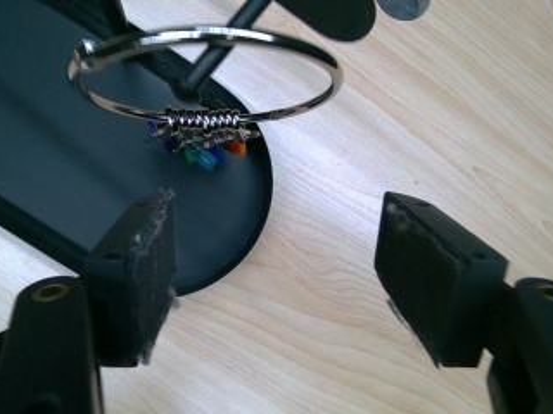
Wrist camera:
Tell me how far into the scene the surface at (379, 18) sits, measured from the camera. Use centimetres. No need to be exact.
31 cm
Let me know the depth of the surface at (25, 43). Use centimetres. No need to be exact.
25 cm
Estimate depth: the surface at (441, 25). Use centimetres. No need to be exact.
32 cm
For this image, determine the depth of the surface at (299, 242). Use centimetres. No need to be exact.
29 cm
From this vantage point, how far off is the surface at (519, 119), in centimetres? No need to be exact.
33 cm
